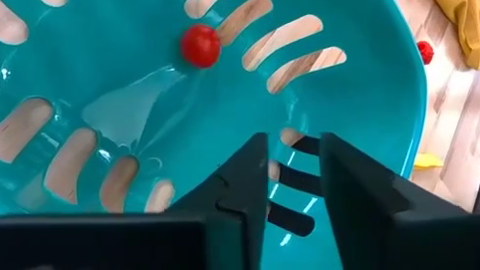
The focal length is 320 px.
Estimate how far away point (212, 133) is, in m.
0.214
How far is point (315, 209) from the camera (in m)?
0.200
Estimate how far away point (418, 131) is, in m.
0.187
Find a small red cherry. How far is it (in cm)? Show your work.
Position in the image: (200, 40)
Endpoints: (192, 64), (211, 27)
Span in the image = √((211 - 192)² + (64 - 27)²) = 42 px
True span ≈ 2.7 cm
Distance = focal length · true span / span in the image = 320 · 2.7 / 42 = 20.6 cm
